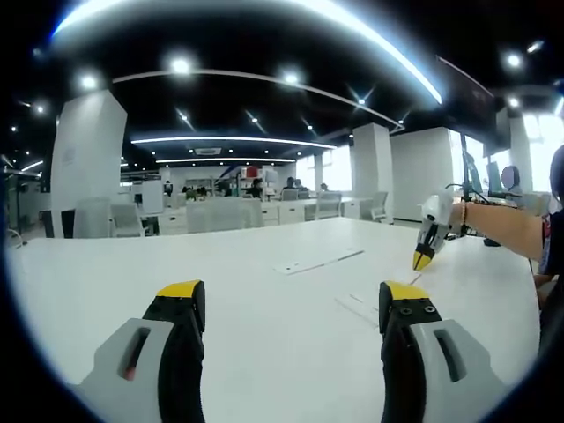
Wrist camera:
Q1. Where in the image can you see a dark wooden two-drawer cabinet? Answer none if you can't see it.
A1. none

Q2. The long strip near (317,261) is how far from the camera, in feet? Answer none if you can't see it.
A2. 2.0

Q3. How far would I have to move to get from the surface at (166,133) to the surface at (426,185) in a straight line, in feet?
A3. 24.6

